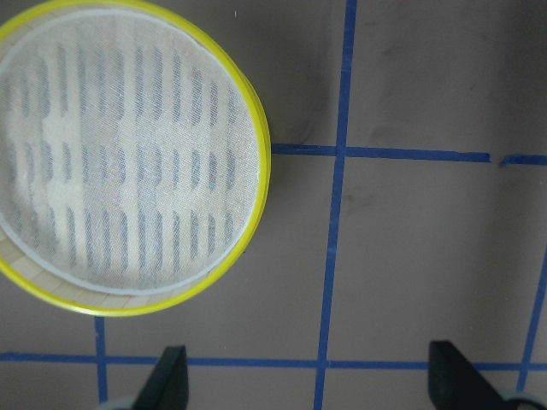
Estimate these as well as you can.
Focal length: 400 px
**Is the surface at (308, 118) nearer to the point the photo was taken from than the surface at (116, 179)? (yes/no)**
no

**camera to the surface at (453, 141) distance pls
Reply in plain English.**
Somewhere near 39.3 centimeters.

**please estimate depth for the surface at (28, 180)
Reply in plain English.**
29.3 centimeters, roughly.

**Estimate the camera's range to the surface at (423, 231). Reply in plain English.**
Approximately 41.4 centimeters.

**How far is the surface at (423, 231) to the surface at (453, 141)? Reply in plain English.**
About 9.7 centimeters.

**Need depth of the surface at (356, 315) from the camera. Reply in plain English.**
Roughly 43.2 centimeters from the viewpoint.

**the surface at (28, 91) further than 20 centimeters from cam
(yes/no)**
yes

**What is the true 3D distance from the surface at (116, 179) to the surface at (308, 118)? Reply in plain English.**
Roughly 18.4 centimeters.

